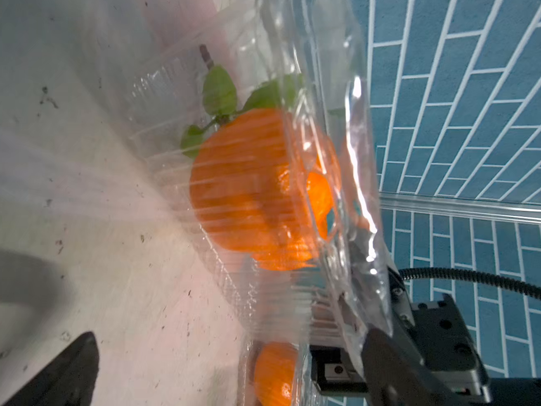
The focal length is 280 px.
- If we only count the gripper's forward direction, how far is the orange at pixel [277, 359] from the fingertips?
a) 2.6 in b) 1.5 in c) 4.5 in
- c
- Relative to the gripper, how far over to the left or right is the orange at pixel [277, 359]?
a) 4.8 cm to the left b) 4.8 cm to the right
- b
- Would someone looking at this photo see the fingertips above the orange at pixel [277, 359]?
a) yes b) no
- a
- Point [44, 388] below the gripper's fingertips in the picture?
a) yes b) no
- a
